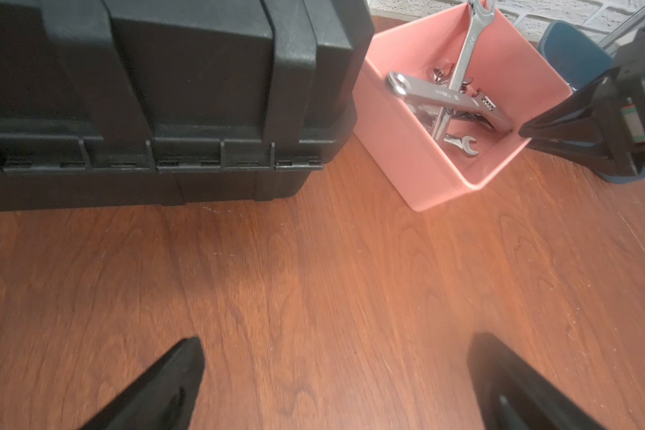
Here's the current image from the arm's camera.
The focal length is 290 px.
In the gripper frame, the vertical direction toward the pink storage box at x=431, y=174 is down.
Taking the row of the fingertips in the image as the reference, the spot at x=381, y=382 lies below it.
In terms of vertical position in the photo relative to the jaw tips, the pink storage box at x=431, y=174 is further up.
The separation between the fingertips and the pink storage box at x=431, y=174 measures 7 in.
